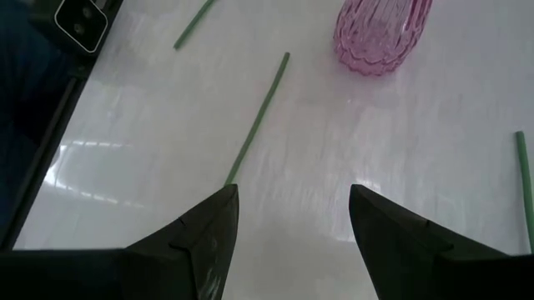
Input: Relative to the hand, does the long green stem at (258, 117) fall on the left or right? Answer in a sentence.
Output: Aligning the TCP with the long green stem at (258, 117) requires a shift to the left.
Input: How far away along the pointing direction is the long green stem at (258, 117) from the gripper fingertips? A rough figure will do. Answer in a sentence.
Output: The axial distance from the jaws to the long green stem at (258, 117) is 0.14 meters.
